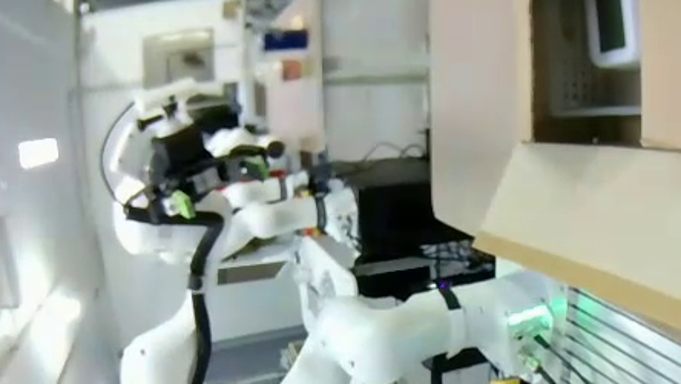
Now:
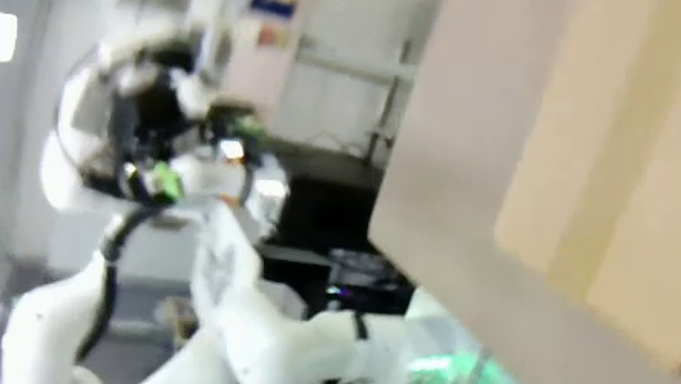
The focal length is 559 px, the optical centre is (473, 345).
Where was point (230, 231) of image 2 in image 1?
[320, 259]
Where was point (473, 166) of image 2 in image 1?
[502, 115]
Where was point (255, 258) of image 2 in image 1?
[350, 277]
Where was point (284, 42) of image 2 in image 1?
[308, 71]
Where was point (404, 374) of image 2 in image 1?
[504, 329]
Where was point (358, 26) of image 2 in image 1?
[376, 36]
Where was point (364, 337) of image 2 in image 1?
[456, 305]
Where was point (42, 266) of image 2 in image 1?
hidden
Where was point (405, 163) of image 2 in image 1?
[446, 136]
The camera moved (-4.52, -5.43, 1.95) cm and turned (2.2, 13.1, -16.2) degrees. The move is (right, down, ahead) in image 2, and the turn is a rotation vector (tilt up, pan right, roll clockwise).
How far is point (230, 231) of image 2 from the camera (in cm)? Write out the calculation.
Match in image 1: (320, 259)
Lens distortion: too large to triangulate
Estimated depth ≈ 207.6 cm
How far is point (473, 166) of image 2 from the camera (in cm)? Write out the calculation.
Match in image 1: (502, 115)
Lens distortion: too large to triangulate
Estimated depth ≈ 75.7 cm
